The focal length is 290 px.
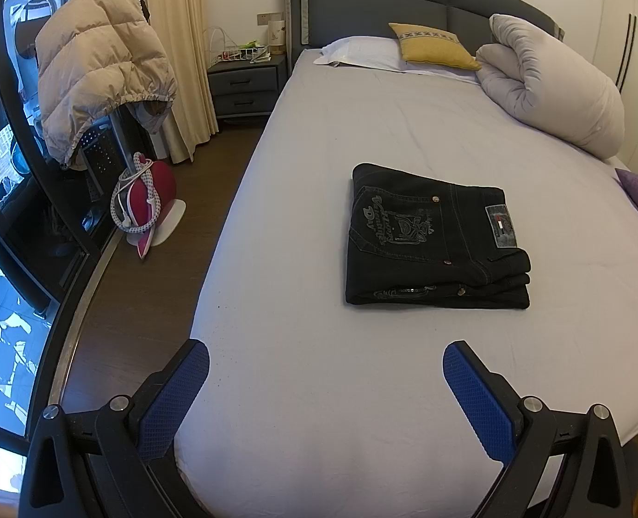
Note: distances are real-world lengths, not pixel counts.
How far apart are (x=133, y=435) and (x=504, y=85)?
4.924 feet

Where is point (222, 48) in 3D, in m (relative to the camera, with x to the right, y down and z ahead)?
(-0.761, -1.634, 1.688)

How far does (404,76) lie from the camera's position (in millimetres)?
1117

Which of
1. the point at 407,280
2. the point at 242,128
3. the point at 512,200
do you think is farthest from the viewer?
the point at 242,128

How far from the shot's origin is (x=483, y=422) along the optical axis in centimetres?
7.2

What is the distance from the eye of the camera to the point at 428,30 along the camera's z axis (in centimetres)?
122.7

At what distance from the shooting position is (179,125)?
4.503 ft

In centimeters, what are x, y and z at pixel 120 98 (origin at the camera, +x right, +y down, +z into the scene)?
(-69.2, -55.8, 69.6)

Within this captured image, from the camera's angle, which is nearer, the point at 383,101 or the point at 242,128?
the point at 383,101

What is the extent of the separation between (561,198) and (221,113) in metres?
1.970

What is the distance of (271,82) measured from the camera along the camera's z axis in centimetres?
157.3

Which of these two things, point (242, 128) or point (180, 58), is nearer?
point (180, 58)

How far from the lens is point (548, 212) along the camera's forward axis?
43.4 centimetres

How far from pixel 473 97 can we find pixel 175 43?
1601 millimetres

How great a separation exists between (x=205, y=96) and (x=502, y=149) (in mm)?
1702

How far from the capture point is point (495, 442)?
62 millimetres

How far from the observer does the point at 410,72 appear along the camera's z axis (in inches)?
46.82
